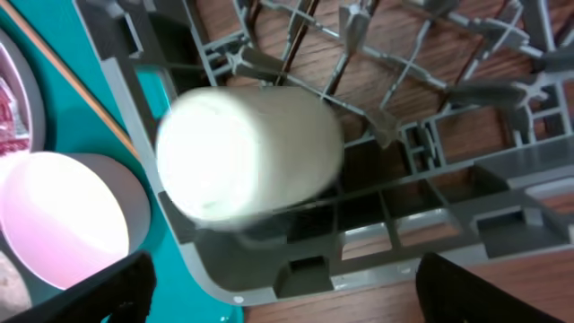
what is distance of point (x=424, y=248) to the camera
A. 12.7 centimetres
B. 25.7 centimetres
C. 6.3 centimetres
A.
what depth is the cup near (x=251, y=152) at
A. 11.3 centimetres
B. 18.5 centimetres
A.
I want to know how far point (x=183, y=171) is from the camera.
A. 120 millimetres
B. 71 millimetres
A.
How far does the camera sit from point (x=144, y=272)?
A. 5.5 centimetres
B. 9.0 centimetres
B.
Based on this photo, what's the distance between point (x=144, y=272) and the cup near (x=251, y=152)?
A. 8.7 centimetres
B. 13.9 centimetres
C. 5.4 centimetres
C.
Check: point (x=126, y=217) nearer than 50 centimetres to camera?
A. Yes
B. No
A.
